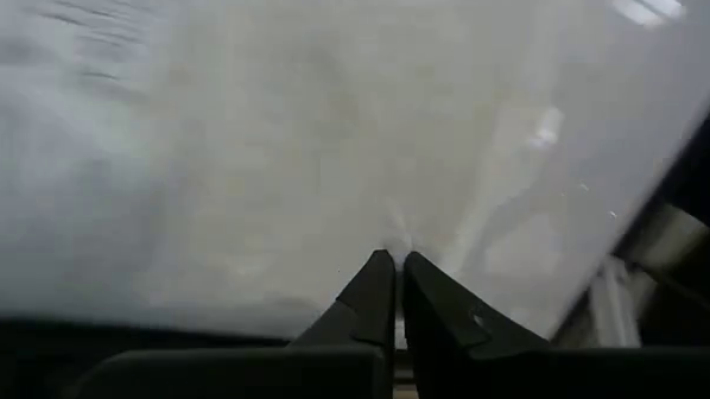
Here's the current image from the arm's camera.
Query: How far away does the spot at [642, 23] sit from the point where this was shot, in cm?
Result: ~21.3 cm
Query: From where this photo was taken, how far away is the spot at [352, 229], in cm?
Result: ~21.3 cm
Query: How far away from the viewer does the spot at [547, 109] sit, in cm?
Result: ~22.0 cm
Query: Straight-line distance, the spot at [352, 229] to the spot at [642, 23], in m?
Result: ~0.201 m
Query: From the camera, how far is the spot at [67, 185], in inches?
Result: ~6.2 in
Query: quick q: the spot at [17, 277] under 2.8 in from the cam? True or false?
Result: false
